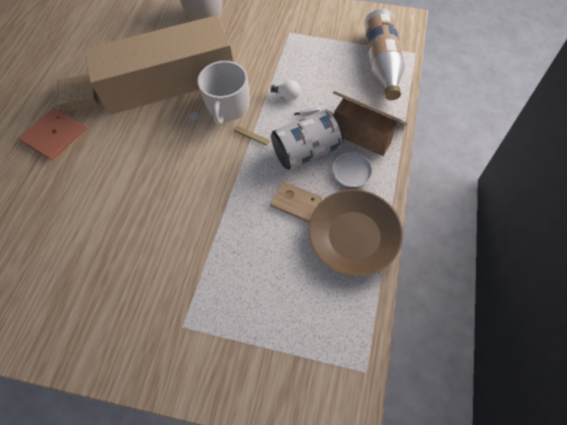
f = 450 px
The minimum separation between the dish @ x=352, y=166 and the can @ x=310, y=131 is 1.2 centimeters.
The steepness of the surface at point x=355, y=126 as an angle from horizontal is 89°.
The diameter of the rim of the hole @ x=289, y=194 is 1.7 centimeters.
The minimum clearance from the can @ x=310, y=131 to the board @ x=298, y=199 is 2.1 centimeters.
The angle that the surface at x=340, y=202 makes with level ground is 36°.
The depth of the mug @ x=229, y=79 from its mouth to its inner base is 6.9 centimeters.
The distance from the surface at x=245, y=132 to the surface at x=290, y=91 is 11.6 centimeters.
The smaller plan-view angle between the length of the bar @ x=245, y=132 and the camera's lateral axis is 29°.
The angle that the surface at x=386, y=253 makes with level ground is 35°.
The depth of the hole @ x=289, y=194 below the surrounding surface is 0.5 centimeters.
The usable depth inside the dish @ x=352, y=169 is 0.8 centimeters.
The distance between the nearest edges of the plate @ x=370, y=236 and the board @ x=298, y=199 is 1.3 centimeters.
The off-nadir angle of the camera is 26°.
